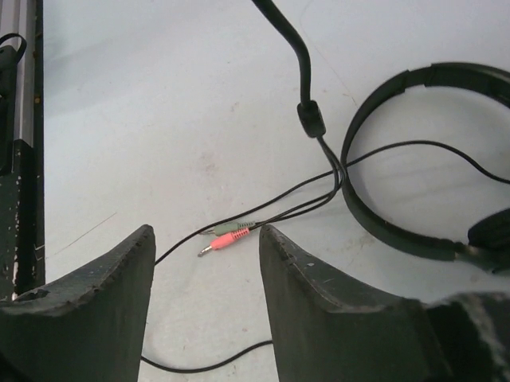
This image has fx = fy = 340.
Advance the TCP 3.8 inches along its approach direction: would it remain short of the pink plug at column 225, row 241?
No
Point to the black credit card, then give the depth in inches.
Not in view
